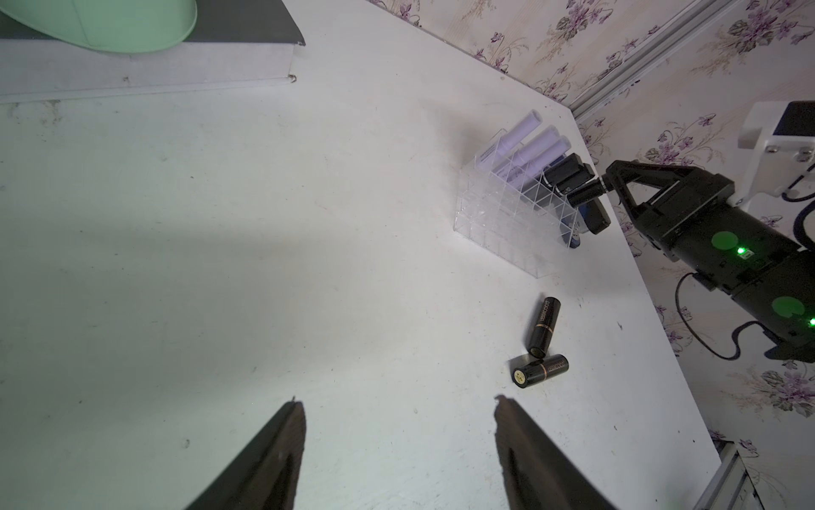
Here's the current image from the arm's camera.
If you stood where the camera is, facing the same way, which way, right or left, would you turn your head to look straight at the black lipstick tube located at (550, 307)?
Right
The black lipstick tube lands on which side, right or left, if the image is flipped top-to-bottom?
Right
